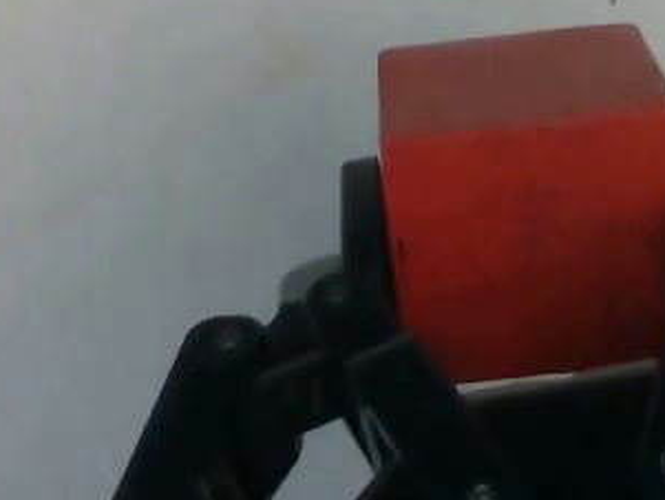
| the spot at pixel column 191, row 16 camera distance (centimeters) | 40.3 |
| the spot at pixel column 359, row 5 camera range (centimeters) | 40.5 |
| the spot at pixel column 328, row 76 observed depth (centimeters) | 41.3 |
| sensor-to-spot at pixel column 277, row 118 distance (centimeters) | 41.7 |
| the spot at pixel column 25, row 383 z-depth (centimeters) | 44.9 |
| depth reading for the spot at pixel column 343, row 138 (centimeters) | 42.1 |
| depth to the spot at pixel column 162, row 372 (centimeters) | 45.0 |
